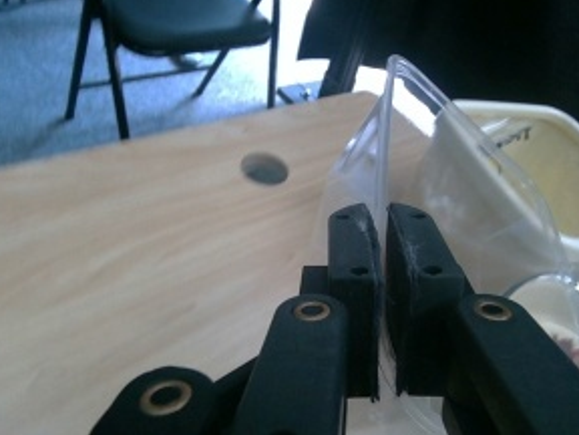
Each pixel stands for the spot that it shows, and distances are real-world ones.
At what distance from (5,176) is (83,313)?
5.85 inches

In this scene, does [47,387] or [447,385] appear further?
[47,387]

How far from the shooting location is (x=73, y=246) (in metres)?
0.351

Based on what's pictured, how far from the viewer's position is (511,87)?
1.204 m

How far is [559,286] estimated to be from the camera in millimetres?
263

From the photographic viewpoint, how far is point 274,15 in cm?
108.7

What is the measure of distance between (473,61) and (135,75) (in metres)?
1.068

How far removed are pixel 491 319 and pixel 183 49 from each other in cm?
98.7

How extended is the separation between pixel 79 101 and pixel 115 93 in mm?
470

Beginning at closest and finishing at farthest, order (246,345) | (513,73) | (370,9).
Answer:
1. (246,345)
2. (513,73)
3. (370,9)

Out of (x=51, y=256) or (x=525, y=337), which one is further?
(x=51, y=256)

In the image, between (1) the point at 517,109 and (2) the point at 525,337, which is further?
(1) the point at 517,109

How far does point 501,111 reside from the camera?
36.6 centimetres

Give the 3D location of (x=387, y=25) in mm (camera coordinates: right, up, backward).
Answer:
(328, 641, -1442)

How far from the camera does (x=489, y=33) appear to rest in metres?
1.216

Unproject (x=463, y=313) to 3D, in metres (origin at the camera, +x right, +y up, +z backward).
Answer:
(0.030, -0.016, -0.071)

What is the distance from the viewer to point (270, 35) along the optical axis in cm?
107.7

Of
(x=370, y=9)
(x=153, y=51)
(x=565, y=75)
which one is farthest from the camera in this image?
(x=370, y=9)

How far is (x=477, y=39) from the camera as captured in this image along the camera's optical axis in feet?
4.104

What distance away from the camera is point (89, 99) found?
1.362m

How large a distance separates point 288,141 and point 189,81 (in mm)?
1150

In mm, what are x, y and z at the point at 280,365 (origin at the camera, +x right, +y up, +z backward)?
(-1, -21, -62)

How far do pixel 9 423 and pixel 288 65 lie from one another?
5.423 ft
